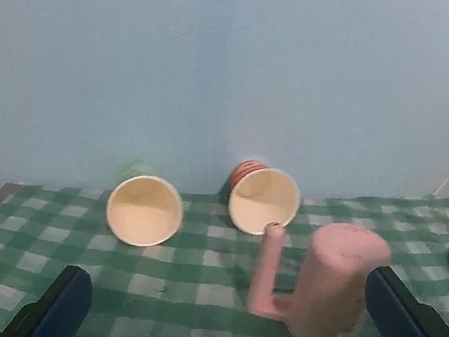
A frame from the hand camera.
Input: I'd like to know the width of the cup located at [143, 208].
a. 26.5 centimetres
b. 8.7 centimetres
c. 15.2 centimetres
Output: b
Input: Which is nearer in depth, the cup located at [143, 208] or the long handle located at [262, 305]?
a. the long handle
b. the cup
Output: a
